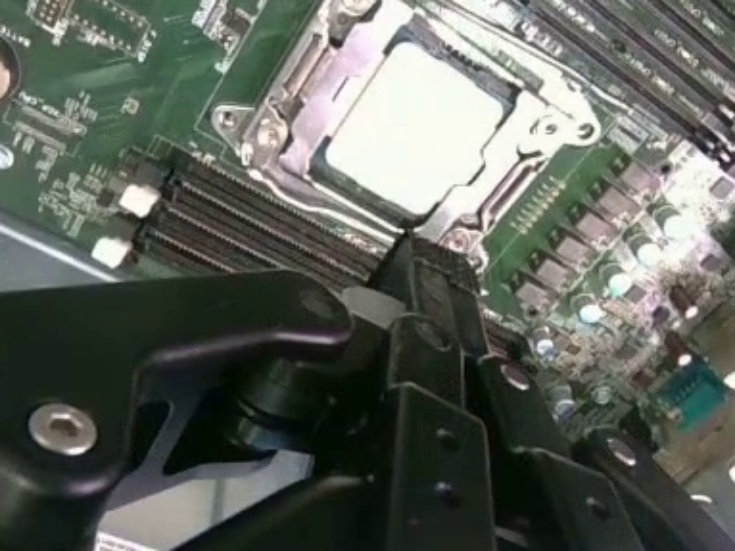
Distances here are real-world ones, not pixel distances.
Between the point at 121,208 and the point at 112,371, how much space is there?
0.521 ft

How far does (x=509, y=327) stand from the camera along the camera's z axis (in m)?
0.280

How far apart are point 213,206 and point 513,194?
0.312 feet

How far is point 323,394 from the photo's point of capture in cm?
11.4

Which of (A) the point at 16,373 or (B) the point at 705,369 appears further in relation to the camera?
(B) the point at 705,369

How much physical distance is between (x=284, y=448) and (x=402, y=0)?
0.471 ft

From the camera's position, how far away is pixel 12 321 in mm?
81

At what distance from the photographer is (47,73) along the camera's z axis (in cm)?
22.1

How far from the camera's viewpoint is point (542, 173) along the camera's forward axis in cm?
24.7

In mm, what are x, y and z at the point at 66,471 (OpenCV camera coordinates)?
(-27, 18, 67)

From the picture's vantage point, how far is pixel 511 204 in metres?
0.246

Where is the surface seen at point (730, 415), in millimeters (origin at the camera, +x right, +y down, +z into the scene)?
(138, 53, 283)

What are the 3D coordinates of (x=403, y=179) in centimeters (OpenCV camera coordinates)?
(1.1, -2.9, 23.7)

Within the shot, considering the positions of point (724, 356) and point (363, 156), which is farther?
point (724, 356)

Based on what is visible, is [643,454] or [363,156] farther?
[363,156]

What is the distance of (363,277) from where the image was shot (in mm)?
262

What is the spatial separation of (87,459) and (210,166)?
17.8 cm

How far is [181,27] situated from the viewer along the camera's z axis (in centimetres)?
21.6

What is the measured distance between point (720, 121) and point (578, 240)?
0.056 metres

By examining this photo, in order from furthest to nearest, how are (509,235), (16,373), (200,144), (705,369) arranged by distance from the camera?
(705,369)
(509,235)
(200,144)
(16,373)

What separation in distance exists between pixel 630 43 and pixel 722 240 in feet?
0.273

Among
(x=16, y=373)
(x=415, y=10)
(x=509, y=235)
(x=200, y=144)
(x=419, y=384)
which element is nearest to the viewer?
(x=16, y=373)

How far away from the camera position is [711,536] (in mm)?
106
